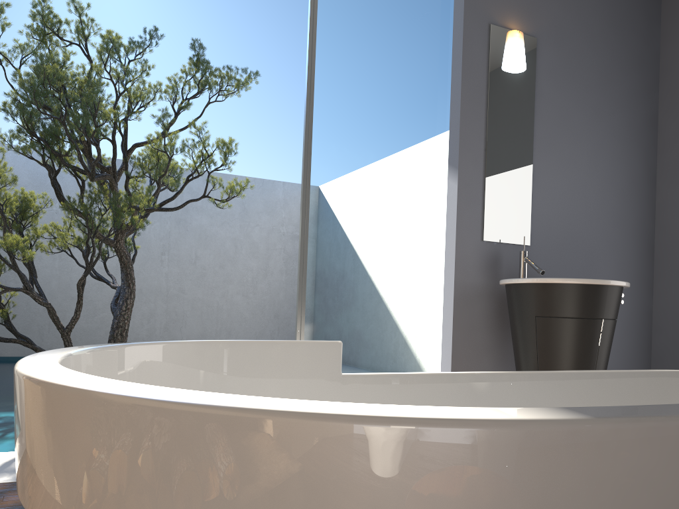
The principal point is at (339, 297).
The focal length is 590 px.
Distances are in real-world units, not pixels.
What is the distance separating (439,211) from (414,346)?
31.5 inches

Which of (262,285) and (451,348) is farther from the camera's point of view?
(262,285)

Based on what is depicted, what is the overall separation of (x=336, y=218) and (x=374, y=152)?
0.44 m

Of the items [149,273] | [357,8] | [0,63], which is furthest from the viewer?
[149,273]

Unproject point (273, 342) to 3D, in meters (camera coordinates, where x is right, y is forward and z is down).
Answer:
(-0.14, 1.21, 0.09)

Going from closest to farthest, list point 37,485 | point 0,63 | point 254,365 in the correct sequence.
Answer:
1. point 37,485
2. point 254,365
3. point 0,63

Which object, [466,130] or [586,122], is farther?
[586,122]

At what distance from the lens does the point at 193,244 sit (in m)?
8.61

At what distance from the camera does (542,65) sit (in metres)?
3.60

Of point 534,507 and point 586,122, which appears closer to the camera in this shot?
point 534,507

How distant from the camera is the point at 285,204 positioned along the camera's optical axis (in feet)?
30.3

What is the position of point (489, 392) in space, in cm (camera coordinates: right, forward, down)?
(37, 145, 24)

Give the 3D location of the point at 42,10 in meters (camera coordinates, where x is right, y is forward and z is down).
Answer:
(-2.29, 4.52, -2.20)

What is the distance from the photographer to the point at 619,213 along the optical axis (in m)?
3.89

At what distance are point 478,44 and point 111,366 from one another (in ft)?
10.4

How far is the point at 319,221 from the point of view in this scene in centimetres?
309

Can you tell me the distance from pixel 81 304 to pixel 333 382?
4552mm

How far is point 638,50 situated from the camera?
13.0ft

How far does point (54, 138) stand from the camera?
4498mm

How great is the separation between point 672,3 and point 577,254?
1906 millimetres

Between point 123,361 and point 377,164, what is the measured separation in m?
2.51

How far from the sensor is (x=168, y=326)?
8.46 m

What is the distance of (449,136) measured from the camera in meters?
3.42
